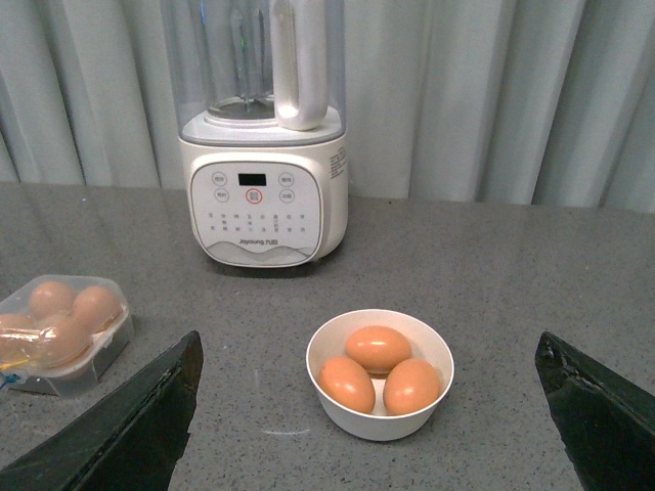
Pixel x=395, y=88 is at a depth of 25 inches.
Pixel x=293, y=16 and pixel x=477, y=16 differ in depth, and the closer of them is pixel x=293, y=16.
Relative to the camera, pixel x=276, y=160 sits at a depth of 17 inches.
In camera coordinates, pixel x=464, y=131 has a depth of 26 inches.
The estimated depth of pixel x=140, y=239 from the camera is 23 inches.
Measured from the camera, pixel x=244, y=135 is 17 inches away.
Between pixel x=464, y=131 and pixel x=477, y=16, the distance is 6 inches.
